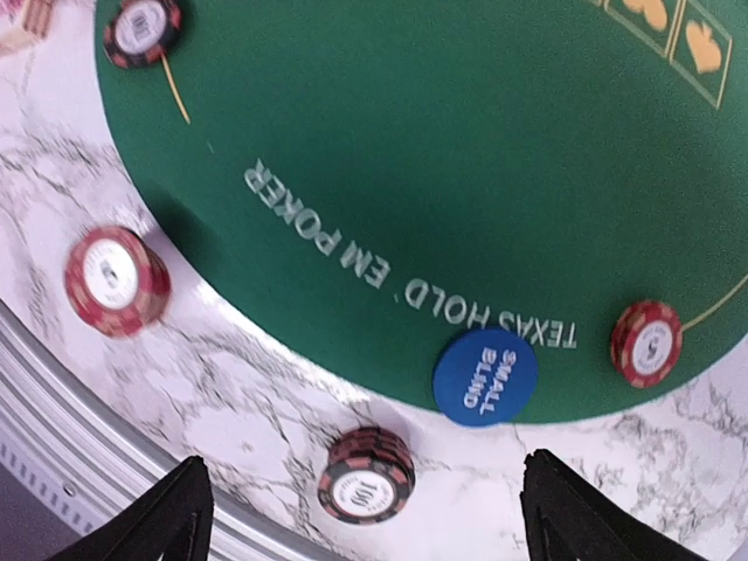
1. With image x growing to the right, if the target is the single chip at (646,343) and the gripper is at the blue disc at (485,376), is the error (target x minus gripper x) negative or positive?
positive
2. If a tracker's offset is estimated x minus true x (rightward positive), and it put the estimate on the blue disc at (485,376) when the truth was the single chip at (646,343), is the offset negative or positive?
negative
